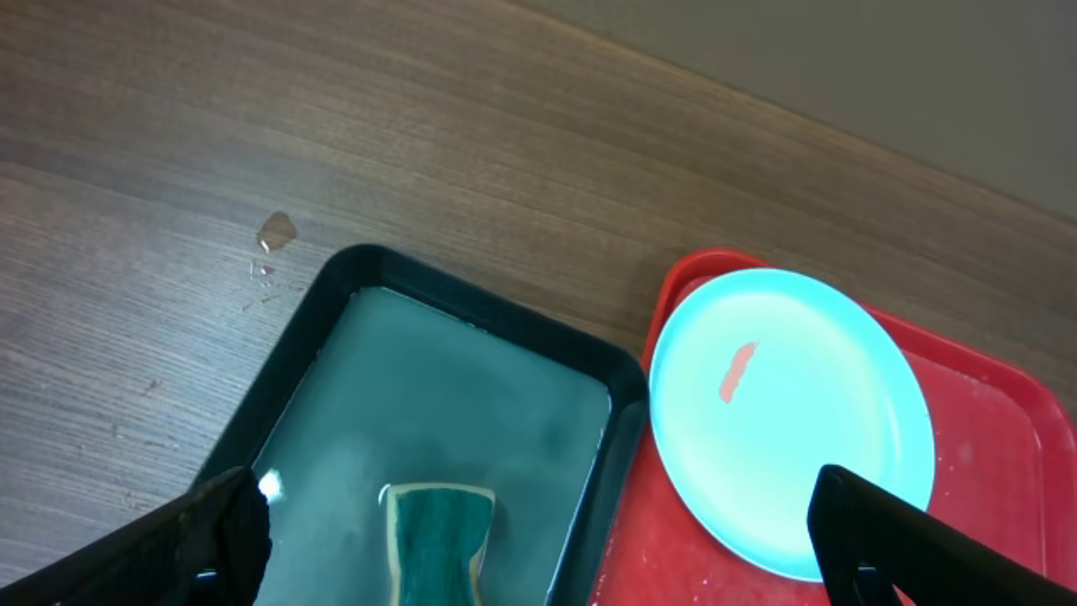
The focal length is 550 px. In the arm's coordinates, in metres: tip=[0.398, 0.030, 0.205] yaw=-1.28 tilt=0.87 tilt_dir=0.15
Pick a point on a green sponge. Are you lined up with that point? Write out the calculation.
Green sponge: pixel (440, 512)
Spot straight below the gripper: (468, 518)
Offset right in the image ≈ -0.014 m
Offset up in the image ≈ 0.002 m
Image right, in the arm's axes = (cos(yaw), sin(yaw)) = (cos(-1.28), sin(-1.28)) = (0.287, -0.958)
Image up, in the arm's axes = (-sin(yaw), cos(yaw)) = (0.958, 0.287)
Move = offset right * image right + offset up * image up = -0.014 * (0.287, -0.958) + 0.002 * (0.958, 0.287) = (-0.002, 0.014) m
Goal = tip + move = (0.398, 0.030) + (-0.002, 0.014) = (0.396, 0.044) m
Distance to move = sqrt((-0.002)^2 + 0.014^2) = 0.014 m
Lined up (within 0.02 m)? 0.014 < 0.02, so yes
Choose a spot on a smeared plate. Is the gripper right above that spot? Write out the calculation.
Smeared plate: pixel (771, 344)
Spot straight below the gripper: (468, 518)
Offset right in the image ≈ 0.192 m
Offset up in the image ≈ 0.109 m
Image right, in the arm's axes = (cos(yaw), sin(yaw)) = (cos(-1.28), sin(-1.28)) = (0.287, -0.958)
Image up, in the arm's axes = (-sin(yaw), cos(yaw)) = (0.958, 0.287)
Move = offset right * image right + offset up * image up = 0.192 * (0.287, -0.958) + 0.109 * (0.958, 0.287) = (0.160, -0.153) m
Goal = tip + move = (0.398, 0.030) + (0.160, -0.153) = (0.558, -0.123) m
Distance to move = sqrt(0.160^2 + (-0.153)^2) = 0.221 m
Lined up (within 0.02 m)? 0.221 >= 0.02, so no
